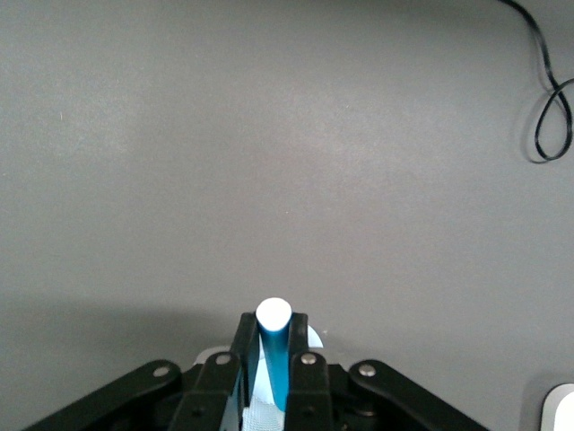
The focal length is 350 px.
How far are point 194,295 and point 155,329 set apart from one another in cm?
4.5

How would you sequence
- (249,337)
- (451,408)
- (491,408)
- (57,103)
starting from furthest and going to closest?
(491,408), (57,103), (249,337), (451,408)

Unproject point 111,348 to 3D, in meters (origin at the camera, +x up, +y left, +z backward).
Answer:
(-0.117, 0.158, -0.306)

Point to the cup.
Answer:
[315, 338]

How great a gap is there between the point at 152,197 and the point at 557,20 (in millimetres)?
438

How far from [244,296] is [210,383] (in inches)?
8.43

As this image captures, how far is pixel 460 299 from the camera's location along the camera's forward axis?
335 mm

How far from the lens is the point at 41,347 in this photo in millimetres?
301

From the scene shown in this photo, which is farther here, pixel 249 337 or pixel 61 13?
pixel 61 13

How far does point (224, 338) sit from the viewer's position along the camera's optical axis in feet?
1.03

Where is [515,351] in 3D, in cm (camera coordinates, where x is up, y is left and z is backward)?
(-13.3, -22.3, -33.9)

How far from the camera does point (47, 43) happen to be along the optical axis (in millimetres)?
308

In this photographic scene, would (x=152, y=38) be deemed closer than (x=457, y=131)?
Yes

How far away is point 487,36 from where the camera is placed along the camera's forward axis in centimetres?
34.5

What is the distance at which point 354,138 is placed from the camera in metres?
0.33

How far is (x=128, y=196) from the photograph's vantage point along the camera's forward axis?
1.019 ft

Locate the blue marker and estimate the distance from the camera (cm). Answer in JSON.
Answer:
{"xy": [276, 358], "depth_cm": 15.5}

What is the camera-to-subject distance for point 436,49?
33.9cm

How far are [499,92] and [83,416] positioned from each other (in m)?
0.41
